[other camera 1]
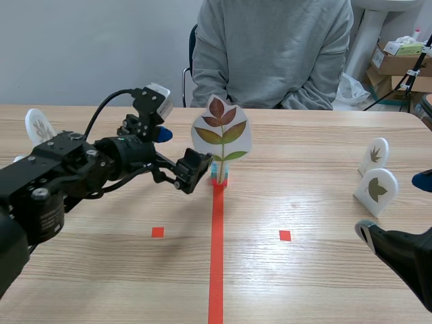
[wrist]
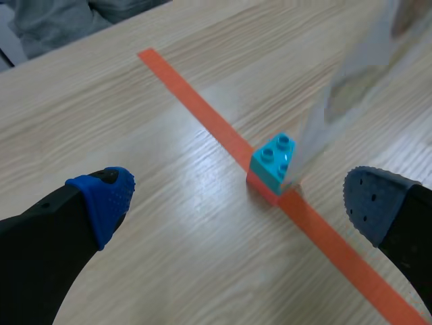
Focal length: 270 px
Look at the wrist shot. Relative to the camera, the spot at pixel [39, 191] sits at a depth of 215 millimetres.
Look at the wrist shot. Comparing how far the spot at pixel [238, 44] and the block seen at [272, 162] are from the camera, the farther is the spot at pixel [238, 44].
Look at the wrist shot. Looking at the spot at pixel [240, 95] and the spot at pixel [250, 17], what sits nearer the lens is the spot at pixel [240, 95].
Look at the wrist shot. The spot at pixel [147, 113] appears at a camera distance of 254 millimetres.
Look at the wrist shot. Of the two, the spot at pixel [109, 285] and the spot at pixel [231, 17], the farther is the spot at pixel [231, 17].
